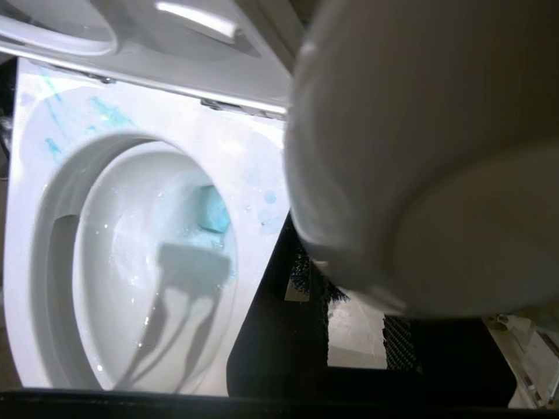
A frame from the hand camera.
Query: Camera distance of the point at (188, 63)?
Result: 29.7 centimetres
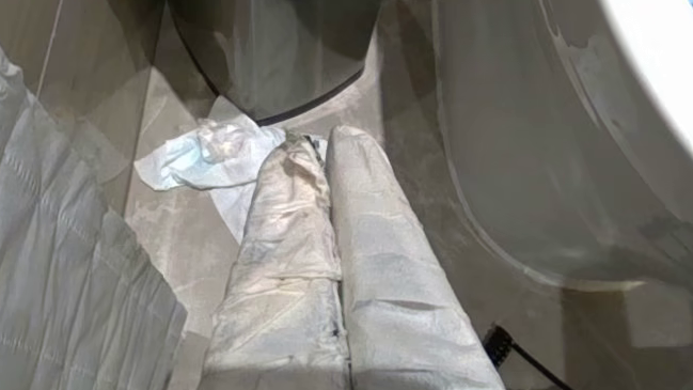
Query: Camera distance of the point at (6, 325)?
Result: 22.7 centimetres
